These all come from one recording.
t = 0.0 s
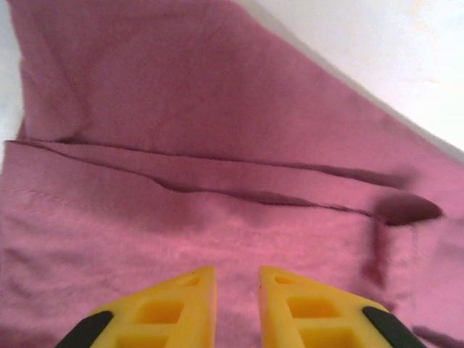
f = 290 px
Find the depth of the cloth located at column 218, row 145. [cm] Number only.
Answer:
11.6
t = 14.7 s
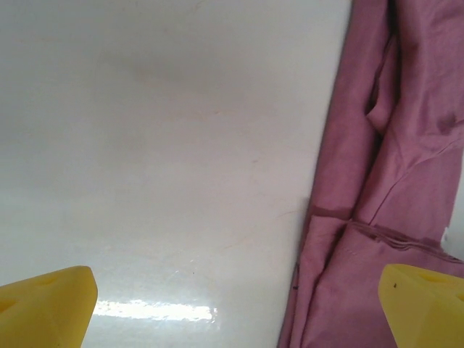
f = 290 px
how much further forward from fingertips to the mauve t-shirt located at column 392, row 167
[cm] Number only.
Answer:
13.5
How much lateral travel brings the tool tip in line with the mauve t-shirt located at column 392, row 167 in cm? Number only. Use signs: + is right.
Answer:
+12.3
